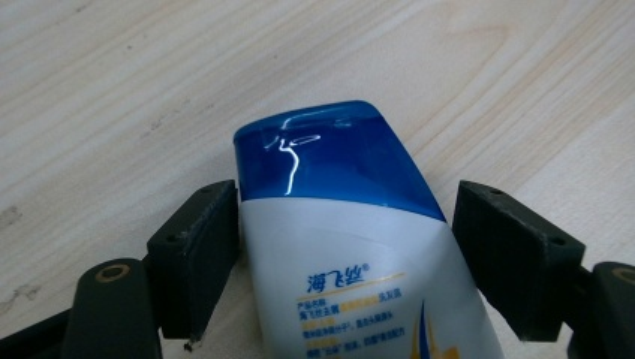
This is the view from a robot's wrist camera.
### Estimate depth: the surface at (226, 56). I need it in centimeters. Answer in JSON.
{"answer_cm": 12.3}

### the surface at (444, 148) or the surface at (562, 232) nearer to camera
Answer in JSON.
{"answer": "surface at (562, 232)"}

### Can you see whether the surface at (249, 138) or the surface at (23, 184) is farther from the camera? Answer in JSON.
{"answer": "surface at (23, 184)"}

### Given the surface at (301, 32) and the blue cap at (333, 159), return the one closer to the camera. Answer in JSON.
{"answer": "blue cap at (333, 159)"}

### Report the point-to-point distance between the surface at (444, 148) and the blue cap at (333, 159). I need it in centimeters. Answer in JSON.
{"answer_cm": 5.3}

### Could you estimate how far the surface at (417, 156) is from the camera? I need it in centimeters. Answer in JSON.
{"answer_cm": 11.5}

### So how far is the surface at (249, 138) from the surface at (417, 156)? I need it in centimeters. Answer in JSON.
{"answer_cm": 6.0}

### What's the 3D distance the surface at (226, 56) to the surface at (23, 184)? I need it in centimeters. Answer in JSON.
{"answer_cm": 8.5}

